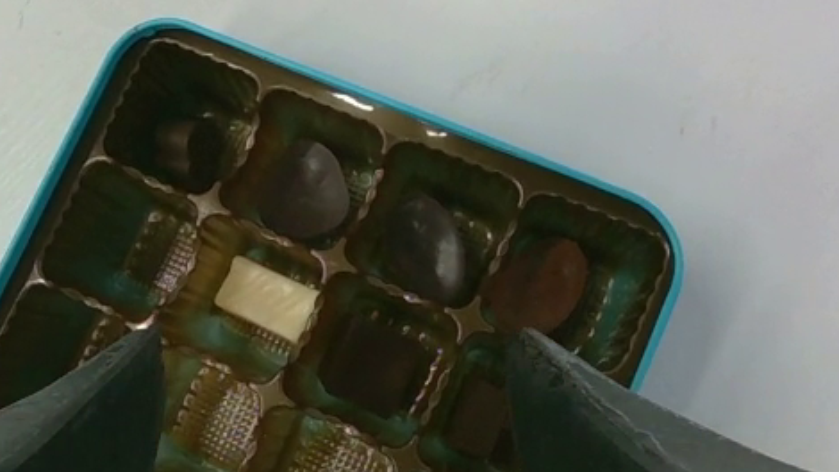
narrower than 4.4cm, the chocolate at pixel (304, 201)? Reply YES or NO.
YES.
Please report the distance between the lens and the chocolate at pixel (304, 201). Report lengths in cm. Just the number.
23.6
